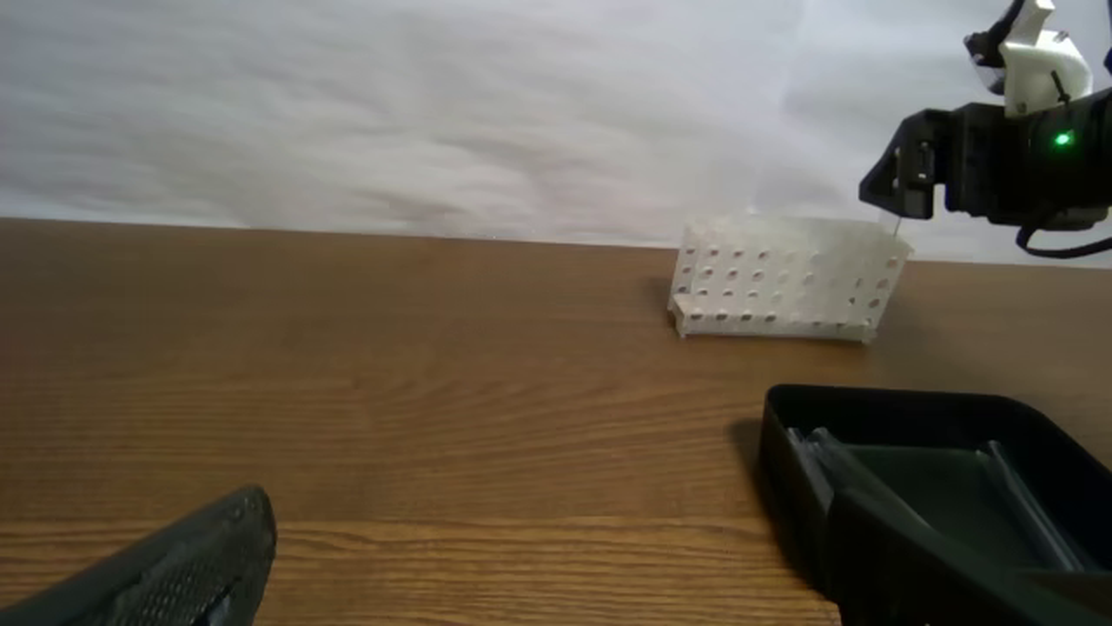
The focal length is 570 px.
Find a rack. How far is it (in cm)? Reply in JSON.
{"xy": [793, 279], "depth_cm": 46.8}
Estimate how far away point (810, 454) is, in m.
0.358
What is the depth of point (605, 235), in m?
0.638
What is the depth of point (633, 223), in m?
0.632
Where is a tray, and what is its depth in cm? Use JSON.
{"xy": [815, 426], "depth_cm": 37.0}
